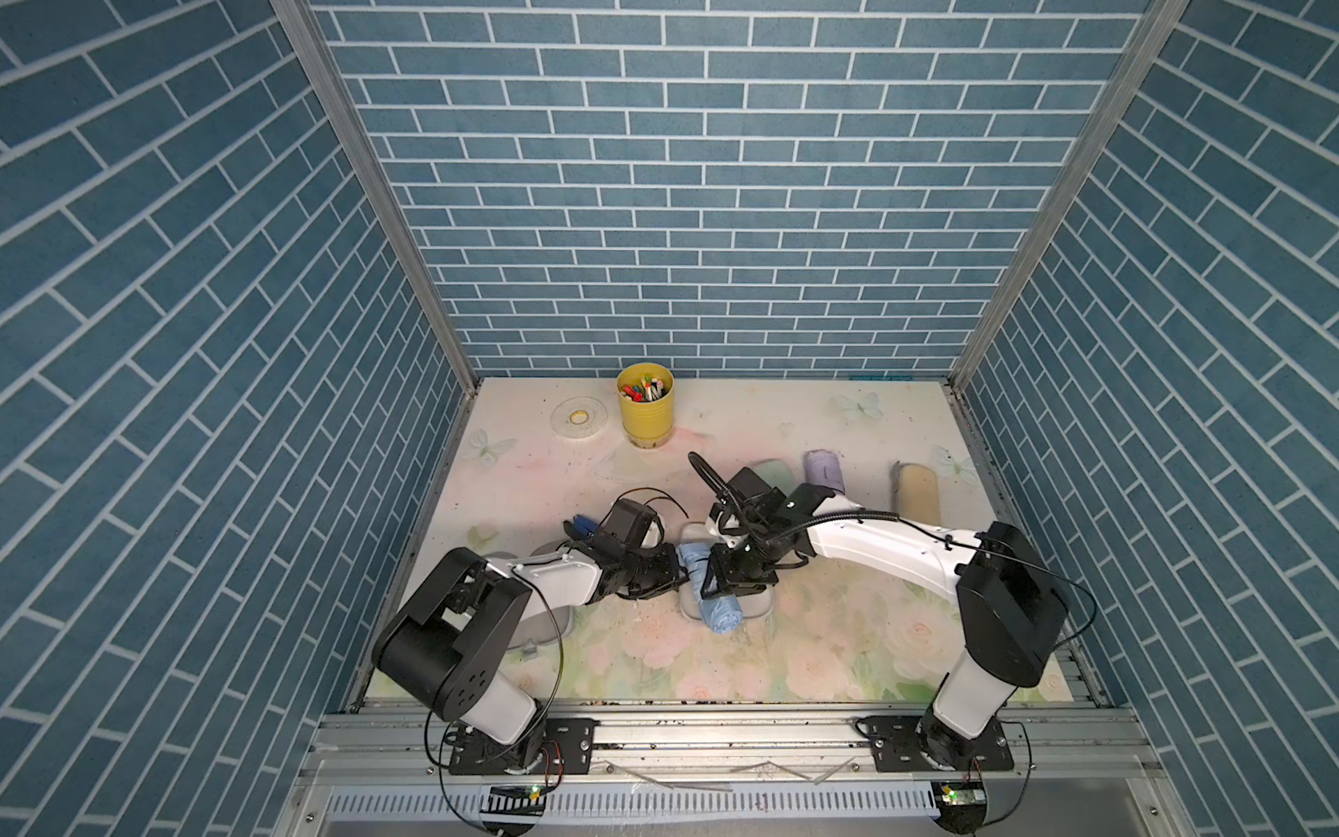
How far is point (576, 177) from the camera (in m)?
0.898
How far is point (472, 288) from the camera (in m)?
1.075
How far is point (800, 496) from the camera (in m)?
0.649
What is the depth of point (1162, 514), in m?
0.729
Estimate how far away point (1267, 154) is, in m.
0.600
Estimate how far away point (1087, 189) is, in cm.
88.0
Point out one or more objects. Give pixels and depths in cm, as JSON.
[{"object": "yellow pen cup", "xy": [646, 388], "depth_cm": 101.2}, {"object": "clear tape roll", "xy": [580, 416], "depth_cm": 115.8}, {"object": "aluminium front rail", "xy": [644, 745], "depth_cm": 76.6}]
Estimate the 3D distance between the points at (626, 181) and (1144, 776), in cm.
121.6
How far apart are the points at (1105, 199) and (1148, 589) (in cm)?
61.4
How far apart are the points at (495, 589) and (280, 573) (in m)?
0.440
